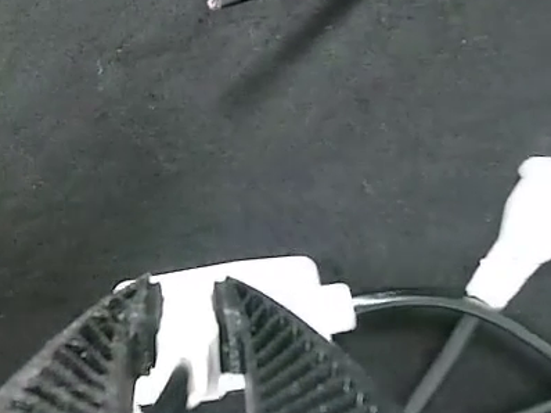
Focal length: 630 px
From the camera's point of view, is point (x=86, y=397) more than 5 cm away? yes
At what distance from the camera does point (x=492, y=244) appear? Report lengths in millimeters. 172
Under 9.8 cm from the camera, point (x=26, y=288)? no
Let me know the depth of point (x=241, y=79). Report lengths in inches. 7
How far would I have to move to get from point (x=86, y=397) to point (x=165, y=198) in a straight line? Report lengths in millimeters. 81
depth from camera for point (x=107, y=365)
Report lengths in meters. 0.10
